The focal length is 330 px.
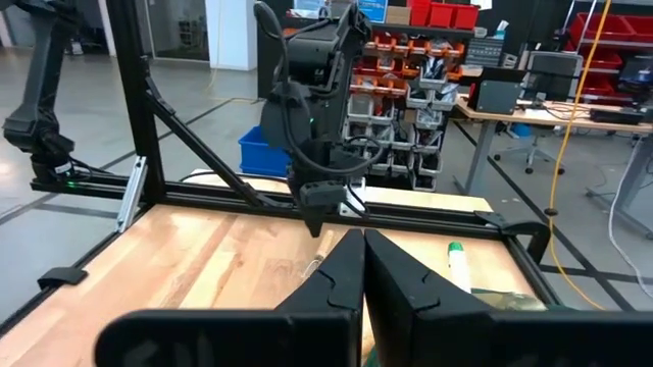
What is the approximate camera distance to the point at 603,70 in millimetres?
3772

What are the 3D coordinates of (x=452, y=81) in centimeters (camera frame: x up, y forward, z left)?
(68.4, 214.0, -81.4)

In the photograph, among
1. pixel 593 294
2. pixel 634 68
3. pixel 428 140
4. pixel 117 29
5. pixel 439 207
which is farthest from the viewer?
pixel 634 68

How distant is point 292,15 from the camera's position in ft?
8.322

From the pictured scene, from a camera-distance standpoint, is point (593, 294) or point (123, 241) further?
point (593, 294)

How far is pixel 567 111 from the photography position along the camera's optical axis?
89.63 inches

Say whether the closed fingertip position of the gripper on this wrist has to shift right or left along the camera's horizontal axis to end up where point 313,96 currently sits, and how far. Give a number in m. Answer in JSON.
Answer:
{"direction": "left", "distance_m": 0.028}

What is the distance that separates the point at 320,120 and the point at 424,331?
394mm

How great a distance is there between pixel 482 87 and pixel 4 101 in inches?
178.15

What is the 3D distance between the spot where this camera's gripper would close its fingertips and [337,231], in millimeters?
546

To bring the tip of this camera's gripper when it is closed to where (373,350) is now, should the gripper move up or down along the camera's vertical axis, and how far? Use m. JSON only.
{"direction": "down", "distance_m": 0.188}

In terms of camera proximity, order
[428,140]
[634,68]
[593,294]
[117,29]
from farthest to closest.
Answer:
[634,68]
[428,140]
[593,294]
[117,29]

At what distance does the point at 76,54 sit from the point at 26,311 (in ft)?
24.056

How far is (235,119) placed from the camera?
410.3 centimetres

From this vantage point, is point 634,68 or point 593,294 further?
point 634,68

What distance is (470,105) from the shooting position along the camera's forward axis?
6.994 feet

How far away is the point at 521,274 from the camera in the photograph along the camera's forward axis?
0.569 meters

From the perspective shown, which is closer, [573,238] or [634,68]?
[573,238]

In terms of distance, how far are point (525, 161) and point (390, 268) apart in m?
4.101

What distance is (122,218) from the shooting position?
2.015 ft

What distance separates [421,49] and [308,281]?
7.355 feet

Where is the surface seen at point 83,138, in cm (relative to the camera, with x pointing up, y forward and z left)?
(46.2, 315.6, 237.5)

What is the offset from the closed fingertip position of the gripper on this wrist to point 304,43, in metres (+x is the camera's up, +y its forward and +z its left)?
(0.202, 0.314, 0.041)

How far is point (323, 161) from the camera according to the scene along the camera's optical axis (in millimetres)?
454

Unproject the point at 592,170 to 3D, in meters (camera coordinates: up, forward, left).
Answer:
(0.158, 3.447, -2.804)

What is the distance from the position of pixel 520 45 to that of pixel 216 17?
15.106 ft

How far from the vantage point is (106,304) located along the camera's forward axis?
45.5cm
